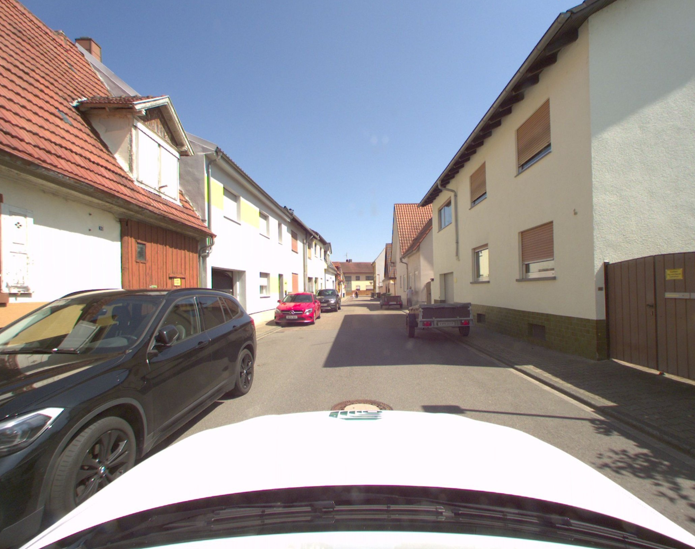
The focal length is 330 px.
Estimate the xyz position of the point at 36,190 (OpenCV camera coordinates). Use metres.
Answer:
(-4.82, -1.27, 5.16)

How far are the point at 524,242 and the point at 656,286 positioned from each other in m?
3.84

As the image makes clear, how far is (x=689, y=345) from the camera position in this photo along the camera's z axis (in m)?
4.46

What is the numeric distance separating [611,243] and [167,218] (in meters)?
9.36

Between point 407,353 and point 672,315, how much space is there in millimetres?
4550

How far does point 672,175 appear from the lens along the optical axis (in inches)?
240

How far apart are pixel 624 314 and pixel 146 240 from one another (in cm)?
980

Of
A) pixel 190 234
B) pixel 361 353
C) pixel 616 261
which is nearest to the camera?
pixel 616 261

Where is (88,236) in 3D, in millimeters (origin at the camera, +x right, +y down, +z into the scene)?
(-4771, -669, 6102)

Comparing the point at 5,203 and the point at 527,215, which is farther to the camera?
the point at 527,215

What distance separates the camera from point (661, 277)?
4.92 metres

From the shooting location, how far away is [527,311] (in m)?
8.31

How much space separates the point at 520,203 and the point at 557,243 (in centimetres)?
201

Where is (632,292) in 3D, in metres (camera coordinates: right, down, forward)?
(4.79, 0.30, 5.42)

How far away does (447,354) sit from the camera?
757 cm

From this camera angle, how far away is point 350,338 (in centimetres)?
976

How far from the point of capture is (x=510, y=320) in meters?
9.31

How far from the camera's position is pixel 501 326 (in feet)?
32.5

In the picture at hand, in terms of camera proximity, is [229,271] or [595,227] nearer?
[595,227]

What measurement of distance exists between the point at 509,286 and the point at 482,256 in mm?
3042

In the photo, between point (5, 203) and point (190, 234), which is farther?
point (190, 234)

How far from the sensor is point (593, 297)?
238 inches

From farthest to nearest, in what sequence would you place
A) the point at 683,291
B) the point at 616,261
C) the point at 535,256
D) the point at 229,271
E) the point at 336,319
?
the point at 336,319 > the point at 229,271 > the point at 535,256 > the point at 616,261 > the point at 683,291
